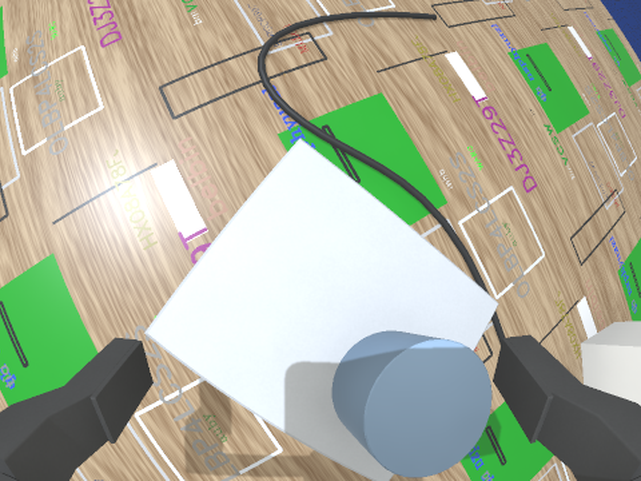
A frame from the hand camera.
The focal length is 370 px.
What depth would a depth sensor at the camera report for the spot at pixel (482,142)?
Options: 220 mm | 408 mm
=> 220 mm
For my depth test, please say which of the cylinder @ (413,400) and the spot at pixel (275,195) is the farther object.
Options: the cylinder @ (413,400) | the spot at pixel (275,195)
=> the spot at pixel (275,195)
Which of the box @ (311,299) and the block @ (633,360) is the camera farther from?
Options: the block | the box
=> the block
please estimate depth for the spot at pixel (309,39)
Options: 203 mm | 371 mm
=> 203 mm
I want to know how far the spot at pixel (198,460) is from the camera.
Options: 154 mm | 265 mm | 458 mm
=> 154 mm
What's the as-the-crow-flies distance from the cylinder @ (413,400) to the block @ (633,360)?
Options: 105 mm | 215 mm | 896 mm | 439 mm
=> 215 mm
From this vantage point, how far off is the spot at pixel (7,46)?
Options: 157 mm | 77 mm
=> 157 mm
